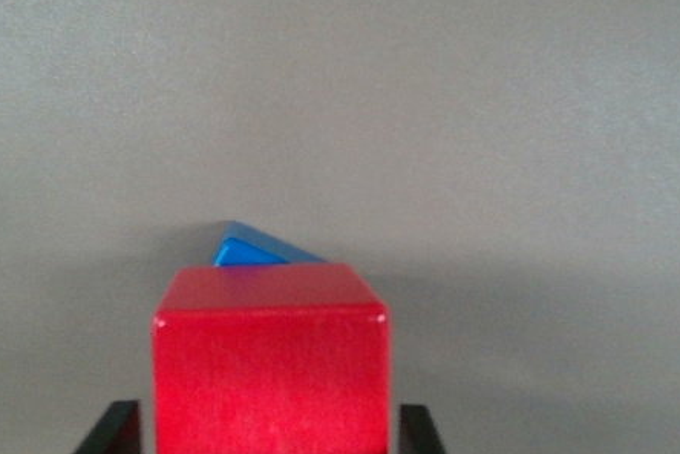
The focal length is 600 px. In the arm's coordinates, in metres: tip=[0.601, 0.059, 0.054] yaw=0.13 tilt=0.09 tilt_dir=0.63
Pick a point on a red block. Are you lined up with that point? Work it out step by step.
Red block: at (271, 399)
Where the gripper would land: (274, 431)
Error right in the image ≈ -0.001 m
Error up in the image ≈ 0.023 m
Image right, in the arm's axes = (cos(yaw), sin(yaw)) = (cos(0.13), sin(0.13)) = (0.992, 0.130)
Image up, in the arm's axes = (-sin(yaw), cos(yaw)) = (-0.130, 0.992)
Move = error right · image right + error up · image up = -0.001 · (0.992, 0.130) + 0.023 · (-0.130, 0.992) = (-0.004, 0.023) m
Target = tip + move = (0.601, 0.059) + (-0.004, 0.023) = (0.597, 0.082) m
Distance to move = √((-0.004)² + 0.023²) = 0.023 m
Lined up (within 0.02 m)? 0.023 ≥ 0.02, so no
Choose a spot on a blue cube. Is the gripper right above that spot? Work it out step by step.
Blue cube: at (251, 250)
Where the gripper would land: (274, 431)
Error right in the image ≈ -0.005 m
Error up in the image ≈ 0.048 m
Image right, in the arm's axes = (cos(yaw), sin(yaw)) = (cos(0.13), sin(0.13)) = (0.992, 0.130)
Image up, in the arm's axes = (-sin(yaw), cos(yaw)) = (-0.130, 0.992)
Move = error right · image right + error up · image up = -0.005 · (0.992, 0.130) + 0.048 · (-0.130, 0.992) = (-0.011, 0.047) m
Target = tip + move = (0.601, 0.059) + (-0.011, 0.047) = (0.590, 0.106) m
Distance to move = √((-0.011)² + 0.047²) = 0.048 m
Lined up (within 0.02 m)? 0.048 ≥ 0.02, so no
